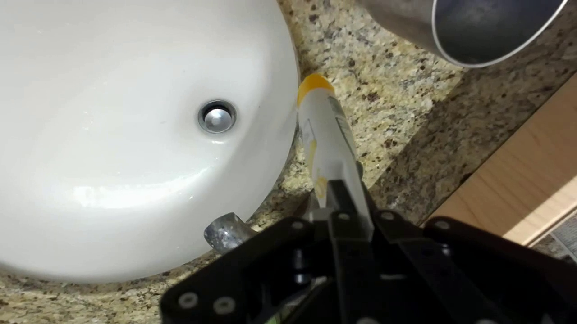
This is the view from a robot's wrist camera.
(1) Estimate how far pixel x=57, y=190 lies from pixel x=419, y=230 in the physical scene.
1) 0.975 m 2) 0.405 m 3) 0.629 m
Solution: 2
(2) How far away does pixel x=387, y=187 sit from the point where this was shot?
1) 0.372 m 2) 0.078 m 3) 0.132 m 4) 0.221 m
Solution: 1
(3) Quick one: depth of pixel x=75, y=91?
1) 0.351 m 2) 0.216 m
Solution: 1
